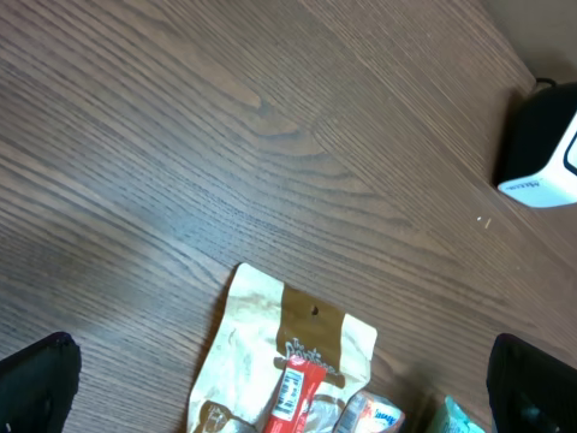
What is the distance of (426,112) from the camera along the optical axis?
384 millimetres

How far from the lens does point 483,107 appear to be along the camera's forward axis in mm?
429

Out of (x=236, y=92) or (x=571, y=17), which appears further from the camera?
(x=571, y=17)

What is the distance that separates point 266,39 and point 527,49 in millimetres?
333

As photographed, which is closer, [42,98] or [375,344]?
[42,98]

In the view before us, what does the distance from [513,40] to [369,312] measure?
0.353 meters

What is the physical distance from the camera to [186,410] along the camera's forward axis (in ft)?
0.887

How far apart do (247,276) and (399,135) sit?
0.196 metres

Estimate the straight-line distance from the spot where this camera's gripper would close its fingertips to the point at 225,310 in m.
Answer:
0.180

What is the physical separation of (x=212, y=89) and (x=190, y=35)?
1.52 inches

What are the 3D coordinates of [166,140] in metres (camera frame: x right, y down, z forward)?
(-0.082, -0.052, 0.261)

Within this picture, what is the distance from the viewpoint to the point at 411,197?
376mm

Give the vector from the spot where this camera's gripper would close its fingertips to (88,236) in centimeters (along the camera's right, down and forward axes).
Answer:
(-12.1, -2.2, 14.3)

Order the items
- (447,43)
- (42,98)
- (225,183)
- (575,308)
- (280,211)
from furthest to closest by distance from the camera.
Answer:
(575,308) → (447,43) → (280,211) → (225,183) → (42,98)

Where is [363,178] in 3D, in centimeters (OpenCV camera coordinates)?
(6.6, -3.3, 34.6)

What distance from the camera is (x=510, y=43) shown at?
0.451 meters

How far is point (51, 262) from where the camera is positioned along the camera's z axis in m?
0.229

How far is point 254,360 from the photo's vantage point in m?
0.268

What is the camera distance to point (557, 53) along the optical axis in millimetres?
439

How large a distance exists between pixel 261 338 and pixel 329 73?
0.716 ft

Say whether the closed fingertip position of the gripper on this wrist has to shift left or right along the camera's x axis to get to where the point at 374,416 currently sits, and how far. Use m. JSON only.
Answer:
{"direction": "right", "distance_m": 0.073}

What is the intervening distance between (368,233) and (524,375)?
0.274 meters

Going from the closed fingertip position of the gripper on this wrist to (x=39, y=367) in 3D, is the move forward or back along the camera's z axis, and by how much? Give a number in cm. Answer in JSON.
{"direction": "back", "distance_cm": 1.9}

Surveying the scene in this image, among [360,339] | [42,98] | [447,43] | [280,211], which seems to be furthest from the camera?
[447,43]

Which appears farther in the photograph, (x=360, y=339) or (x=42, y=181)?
(x=360, y=339)

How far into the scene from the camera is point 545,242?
1.616 feet

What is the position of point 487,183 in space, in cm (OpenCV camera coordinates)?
(21.9, -3.6, 43.3)
